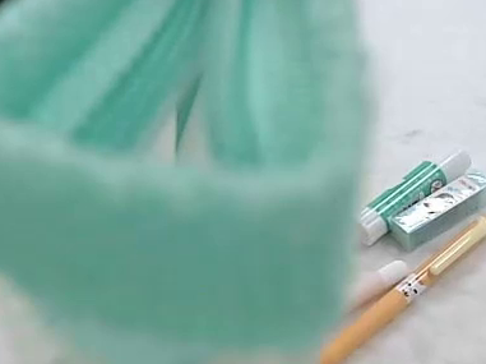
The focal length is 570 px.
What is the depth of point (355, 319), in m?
0.306
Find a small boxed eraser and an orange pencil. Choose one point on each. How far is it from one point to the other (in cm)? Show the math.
Small boxed eraser: at (468, 193), depth ≈ 32.3 cm
Orange pencil: at (425, 276), depth ≈ 31.0 cm
Difference across the image ≈ 5.3 cm
Depth difference = 32.3 - 31.0 = 1.3 cm
Total distance = √(difference across the image² + depth difference²) = √(5.3² + 1.3²) = 5.5 cm
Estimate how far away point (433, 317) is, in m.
0.295
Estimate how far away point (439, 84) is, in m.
0.421
